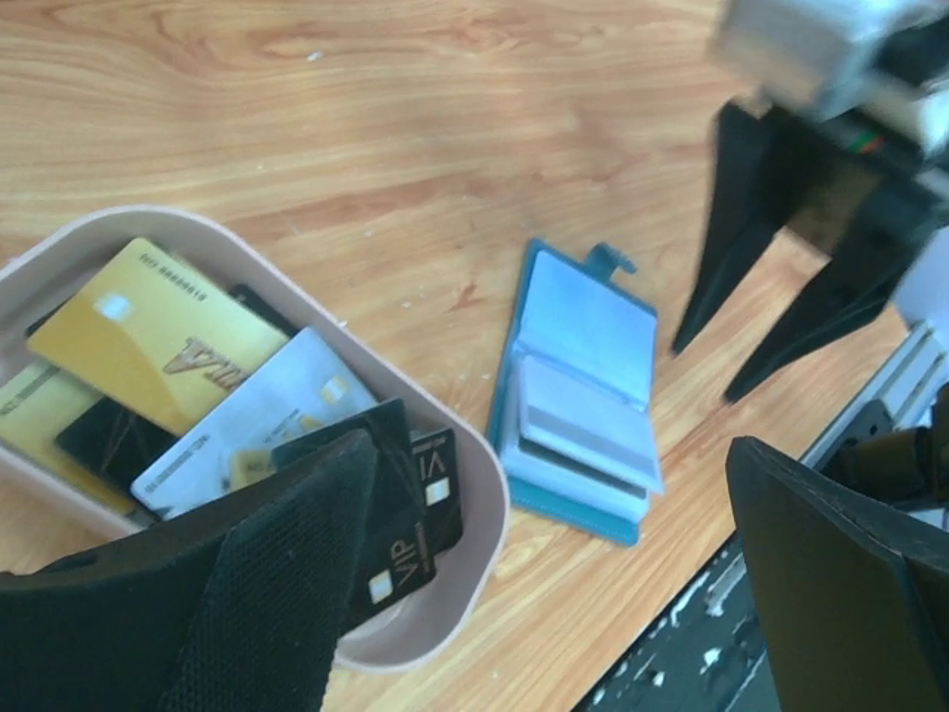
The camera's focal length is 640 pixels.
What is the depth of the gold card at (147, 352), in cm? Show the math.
Physical span ≈ 5.4 cm
Edge pixels: (114, 398), (204, 276)
Apparent span = √((204 − 114)² + (398 − 276)²) = 152 px
Distance = focal length × physical span / apparent span = 640 × 5.4 / 152 = 22.7 cm
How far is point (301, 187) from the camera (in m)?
0.306
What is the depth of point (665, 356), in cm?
42.9
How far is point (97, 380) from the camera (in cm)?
21.0
